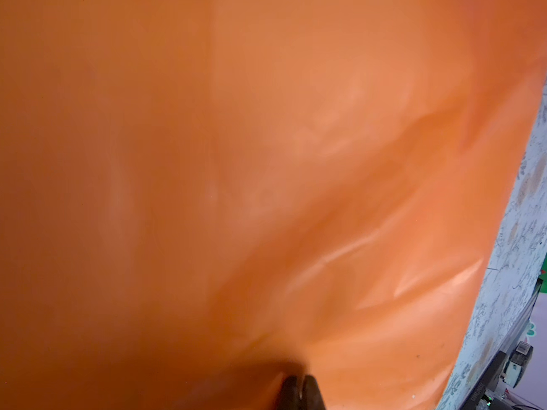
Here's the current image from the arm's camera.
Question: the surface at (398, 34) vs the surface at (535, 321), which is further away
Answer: surface at (535, 321)

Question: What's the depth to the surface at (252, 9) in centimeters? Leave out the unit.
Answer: 5.0

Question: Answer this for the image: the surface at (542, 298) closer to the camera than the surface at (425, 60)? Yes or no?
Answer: No

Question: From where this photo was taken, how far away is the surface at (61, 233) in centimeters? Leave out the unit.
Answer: 4.7

